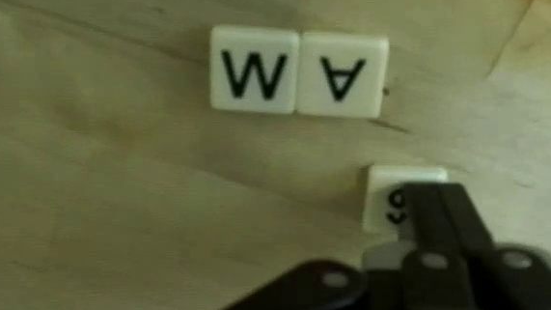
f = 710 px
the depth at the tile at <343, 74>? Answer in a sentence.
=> Along the camera's viewing axis, the tile at <343, 74> is 0.153 meters out.
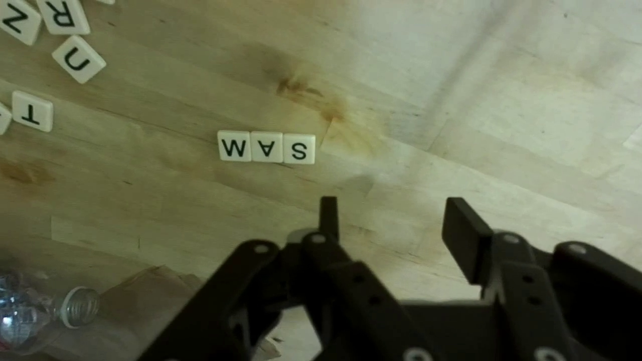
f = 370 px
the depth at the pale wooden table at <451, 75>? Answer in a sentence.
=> Along the camera's viewing axis, the pale wooden table at <451, 75> is 0.195 meters out.
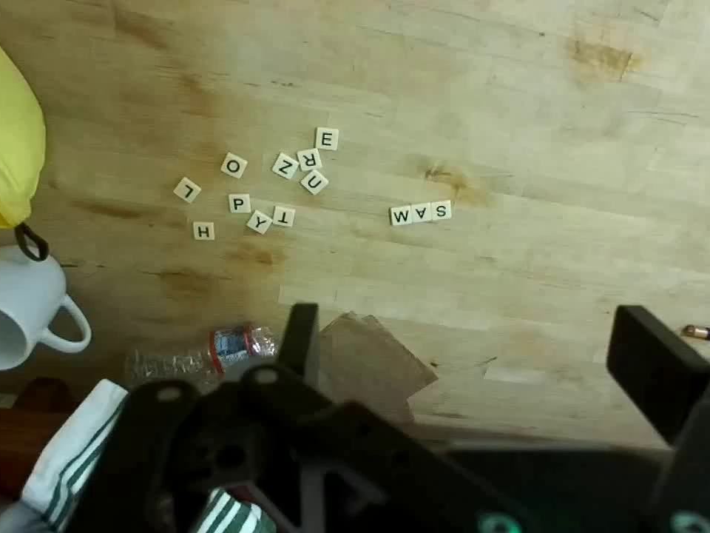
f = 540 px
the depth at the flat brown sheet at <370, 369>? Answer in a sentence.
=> Along the camera's viewing axis, the flat brown sheet at <370, 369> is 0.624 meters out.
